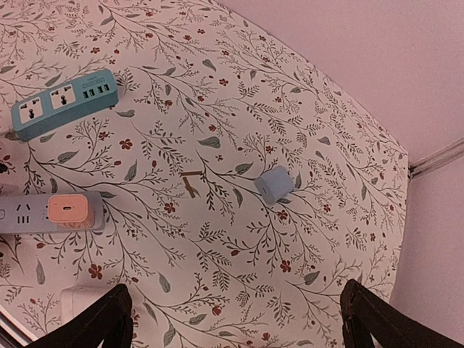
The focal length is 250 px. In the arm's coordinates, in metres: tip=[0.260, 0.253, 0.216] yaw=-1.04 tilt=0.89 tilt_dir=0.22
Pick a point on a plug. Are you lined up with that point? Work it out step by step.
Plug: pixel (59, 105)
Where the gripper would land if it went straight down: (175, 280)
Error right in the image ≈ -0.178 m
Error up in the image ≈ 0.201 m
Image right, in the arm's axes = (cos(yaw), sin(yaw)) = (cos(-1.04), sin(-1.04)) = (0.506, -0.862)
Image up, in the arm's axes = (-sin(yaw), cos(yaw)) = (0.862, 0.506)
Move = error right · image right + error up · image up = -0.178 · (0.506, -0.862) + 0.201 · (0.862, 0.506) = (0.083, 0.255) m
New position = tip + move = (0.260, 0.253) + (0.083, 0.255) = (0.343, 0.508) m
Distance to move = √(0.083² + 0.255²) = 0.268 m
Lined up (within 0.02 m)? 0.268 ≥ 0.02, so no
